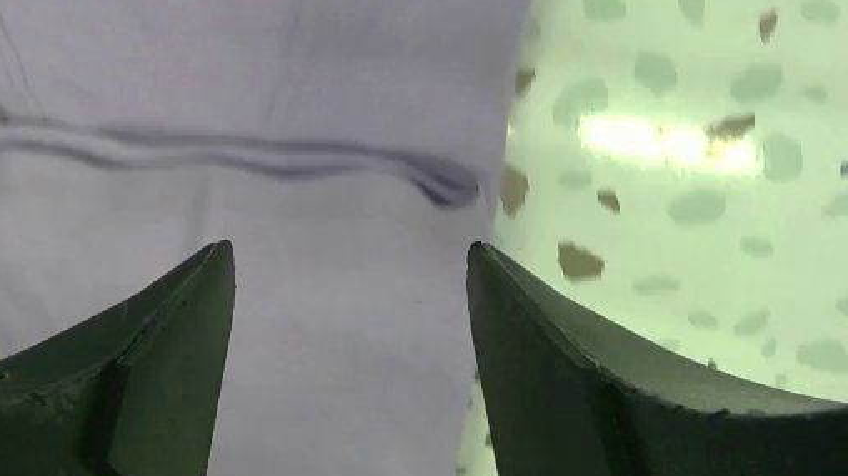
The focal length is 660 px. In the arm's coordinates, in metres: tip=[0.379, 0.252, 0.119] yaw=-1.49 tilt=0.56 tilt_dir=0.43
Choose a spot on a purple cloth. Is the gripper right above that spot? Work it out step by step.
Purple cloth: at (205, 2)
Spot straight below the gripper: (411, 129)
Offset right in the picture ~ -0.078 m
Offset up in the picture ~ 0.045 m
Picture right, in the arm's axes = (cos(yaw), sin(yaw)) = (cos(-1.49), sin(-1.49)) = (0.081, -0.997)
Picture up, in the arm's axes = (-sin(yaw), cos(yaw)) = (0.997, 0.081)
Move = offset right * picture right + offset up * picture up = -0.078 * (0.081, -0.997) + 0.045 * (0.997, 0.081) = (0.039, 0.081) m
Target = tip + move = (0.379, 0.252) + (0.039, 0.081) = (0.418, 0.333) m
Distance to move = sqrt(0.039**2 + 0.081**2) = 0.090 m
Lined up (within 0.02 m)? 0.090 >= 0.02, so no
